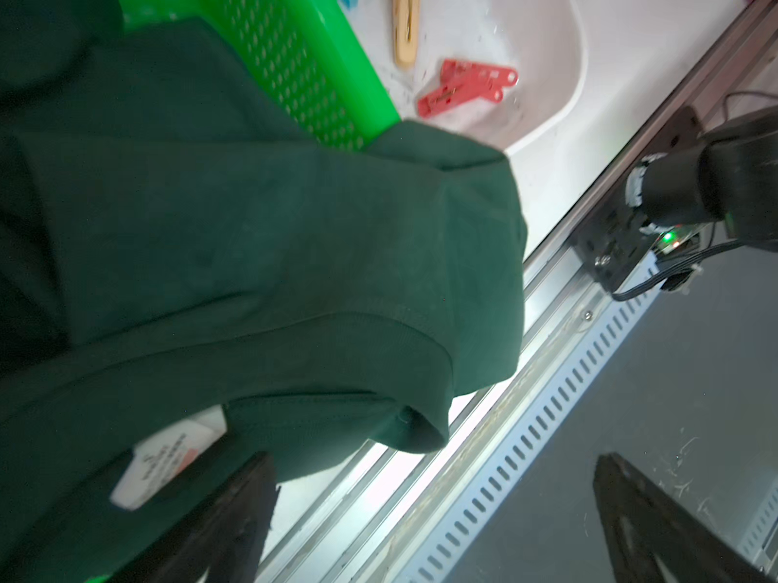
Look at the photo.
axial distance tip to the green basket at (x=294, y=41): 122 millimeters
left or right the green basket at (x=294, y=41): left
